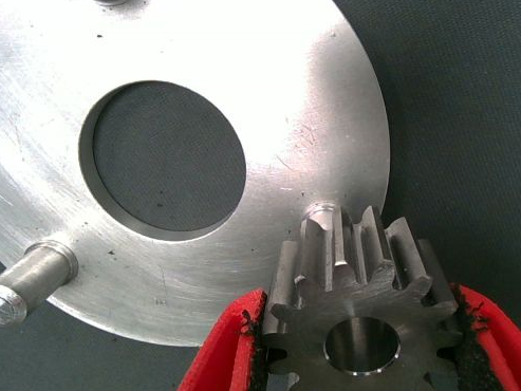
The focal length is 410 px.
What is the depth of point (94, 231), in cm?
13.0
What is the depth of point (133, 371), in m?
0.161
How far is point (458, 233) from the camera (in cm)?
13.6
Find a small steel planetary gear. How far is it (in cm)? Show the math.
Location: (326, 335)
Edges: (268, 306), (455, 310)
Apparent span = √((455 − 268)² + (310 − 306)²) = 187 px
Physical span ≈ 3.7 cm
Depth = focal length × physical span / apparent span = 410 × 3.7 / 187 = 8.1 cm
